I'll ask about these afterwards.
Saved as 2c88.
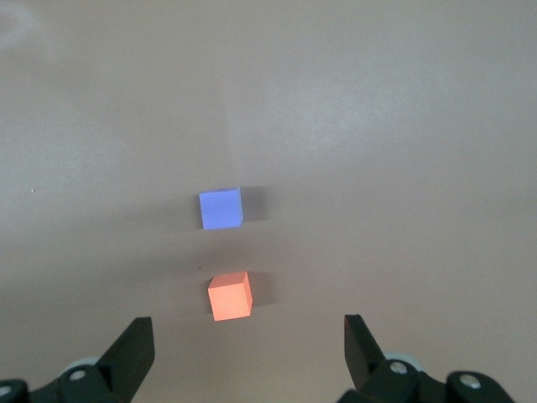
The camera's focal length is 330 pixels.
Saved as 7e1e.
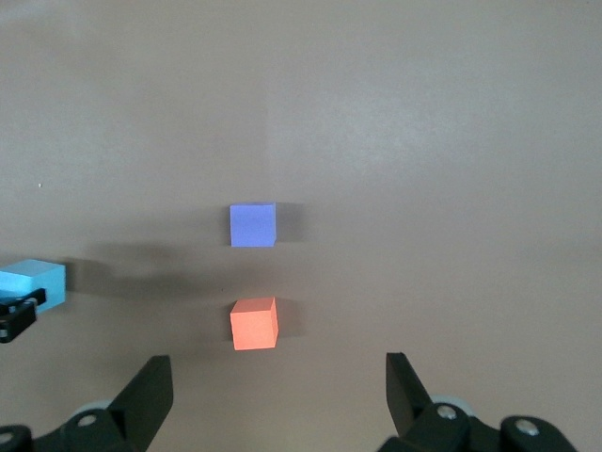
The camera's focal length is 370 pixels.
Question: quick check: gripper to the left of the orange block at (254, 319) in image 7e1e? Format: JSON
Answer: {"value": false}

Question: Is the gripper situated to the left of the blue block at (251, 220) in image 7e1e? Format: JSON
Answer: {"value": false}

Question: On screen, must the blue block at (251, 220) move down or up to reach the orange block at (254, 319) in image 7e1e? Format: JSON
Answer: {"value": "down"}

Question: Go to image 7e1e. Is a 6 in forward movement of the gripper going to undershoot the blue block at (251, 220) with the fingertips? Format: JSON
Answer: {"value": true}

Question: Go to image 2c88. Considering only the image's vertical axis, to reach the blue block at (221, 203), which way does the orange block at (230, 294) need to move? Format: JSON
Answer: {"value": "up"}

